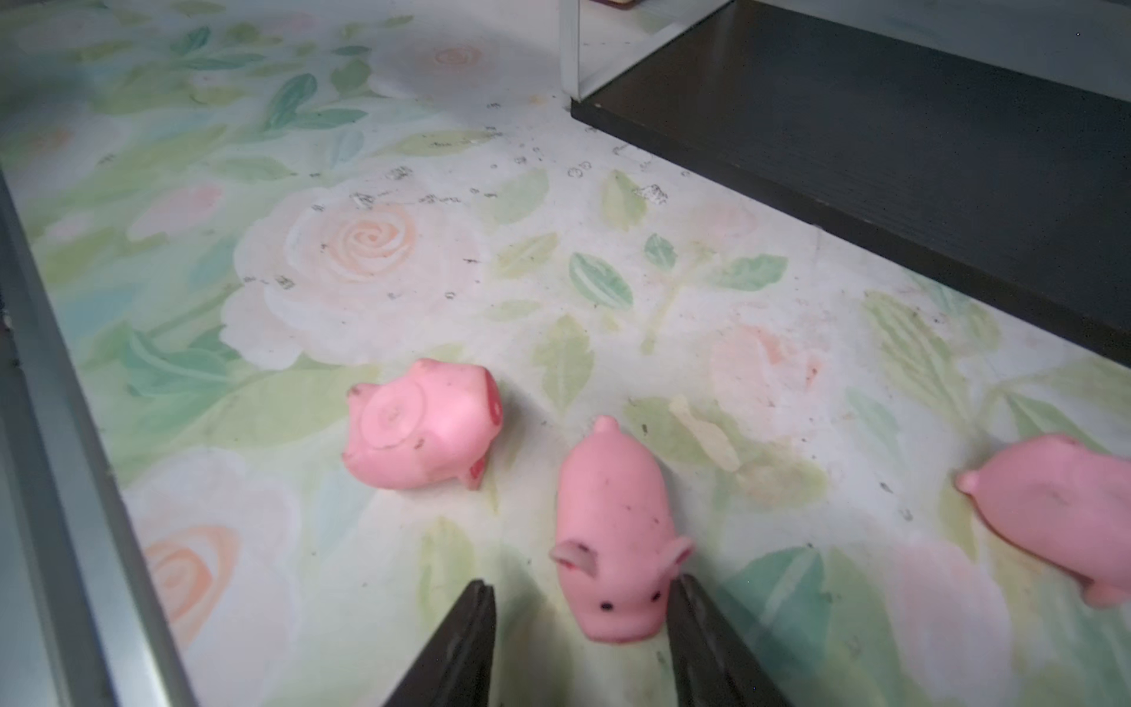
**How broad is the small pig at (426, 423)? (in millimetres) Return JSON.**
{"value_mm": 40}

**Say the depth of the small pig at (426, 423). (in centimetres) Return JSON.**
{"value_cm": 10.2}

